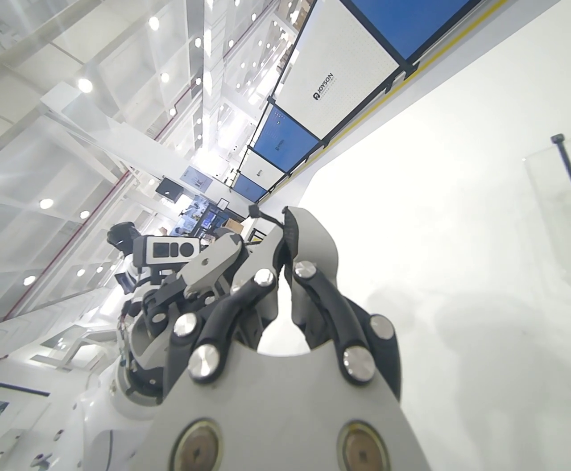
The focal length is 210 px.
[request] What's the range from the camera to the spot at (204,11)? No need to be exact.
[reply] 4.32m
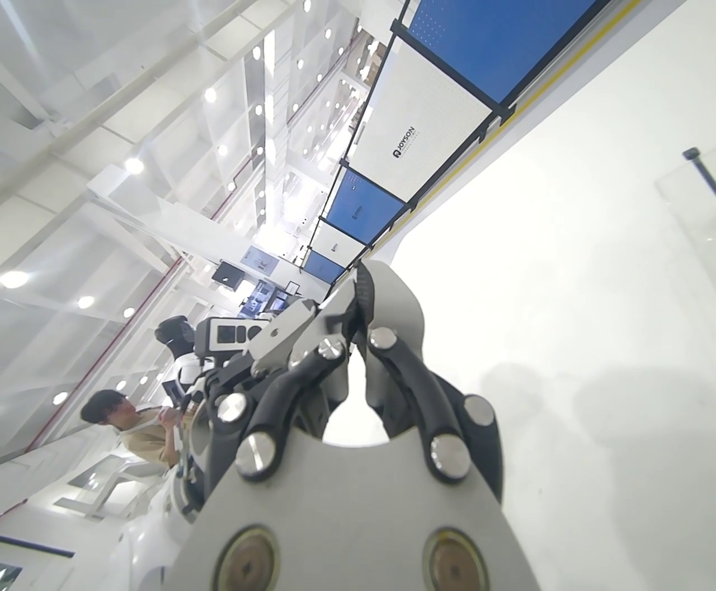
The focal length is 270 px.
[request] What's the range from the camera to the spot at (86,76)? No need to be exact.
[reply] 3.31m
